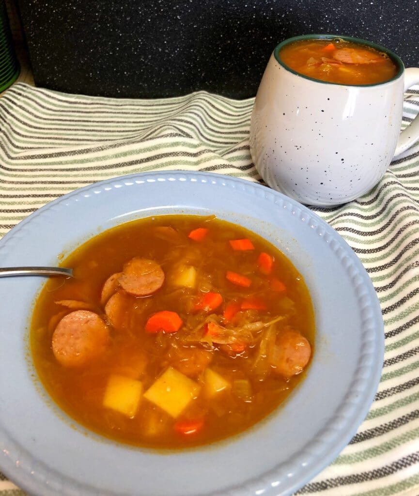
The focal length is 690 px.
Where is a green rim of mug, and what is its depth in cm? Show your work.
Position in the image: (345, 38)
Endpoints: (274, 49), (403, 65)
Span in pixels = sqrt((403 - 274)^2 + (65 - 49)^2) = 130 px
Physical span ≈ 8.8 cm
Distance from the camera = focal length * physical span / span in pixels = 690 * 8.8 / 130 = 46.7 cm
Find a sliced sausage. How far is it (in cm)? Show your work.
Position in the image: (79, 338)
Endpoints: (58, 360), (100, 317)
Span in pixels = sqrt((100 - 58)^2 + (360 - 317)^2) = 60 px
Physical span ≈ 3.2 cm
Distance from the camera = focal length * physical span / span in pixels = 690 * 3.2 / 60 = 36.8 cm
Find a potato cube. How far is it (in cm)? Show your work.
Position in the image: (172, 392)
Endpoints: (144, 395), (200, 388)
Span in pixels = sqrt((200 - 144)^2 + (395 - 388)^2) = 56 px
Physical span ≈ 2.9 cm
Distance from the camera = focal length * physical span / span in pixels = 690 * 2.9 / 56 = 35.7 cm
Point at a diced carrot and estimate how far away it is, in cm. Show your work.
Position in the image: (163, 322)
Endpoints: (145, 325), (181, 319)
Span in pixels = sqrt((181 - 145)^2 + (325 - 319)^2) = 36 px
Physical span ≈ 2.0 cm
Distance from the camera = focal length * physical span / span in pixels = 690 * 2.0 / 36 = 38.3 cm
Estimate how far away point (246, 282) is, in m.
0.411
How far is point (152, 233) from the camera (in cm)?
44.2
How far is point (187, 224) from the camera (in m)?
0.451
